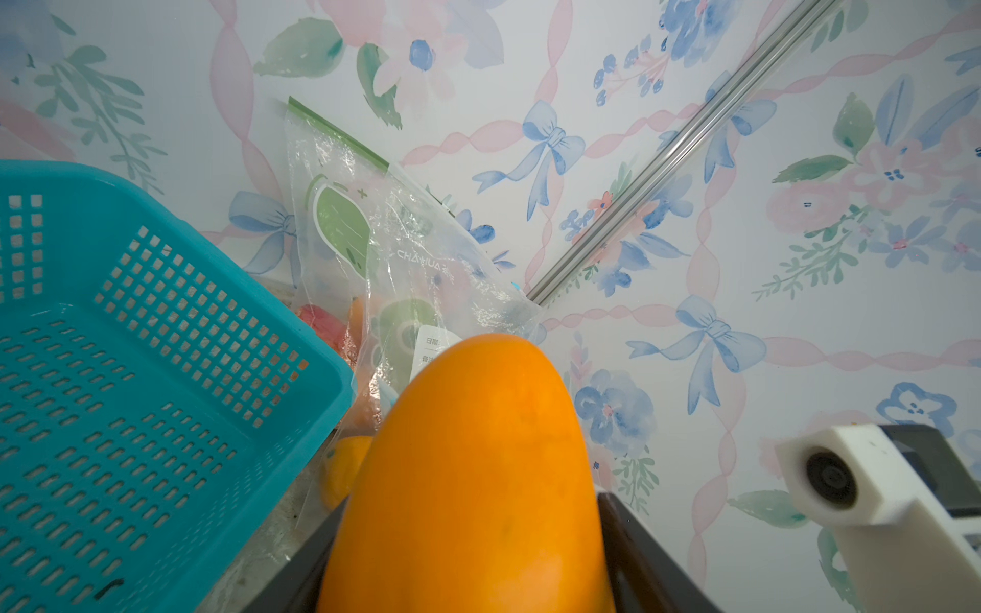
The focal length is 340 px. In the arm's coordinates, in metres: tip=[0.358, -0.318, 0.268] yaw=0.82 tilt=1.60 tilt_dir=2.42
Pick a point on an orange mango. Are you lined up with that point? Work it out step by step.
Orange mango: at (467, 468)
Going straight down, the gripper lands at: (483, 506)
Offset right in the picture ≈ -0.023 m
Offset up in the picture ≈ -0.016 m (measured parallel to the ground, though from here the point appears above the landing spot)
Picture right, in the arm's axes = (cos(yaw), sin(yaw)) = (cos(0.82), sin(0.82)) = (0.682, 0.731)
Picture up, in the arm's axes = (-sin(yaw), cos(yaw)) = (-0.731, 0.682)
Move = offset right × picture right + offset up × picture up = -0.023 × (0.682, 0.731) + (-0.016) × (-0.731, 0.682) = (-0.004, -0.028) m
Goal = tip + move = (0.358, -0.318) + (-0.004, -0.028) = (0.354, -0.346) m
Distance to move = √((-0.004)² + (-0.028)²) = 0.028 m
Lined up (within 0.02 m)? 0.028 ≥ 0.02, so no
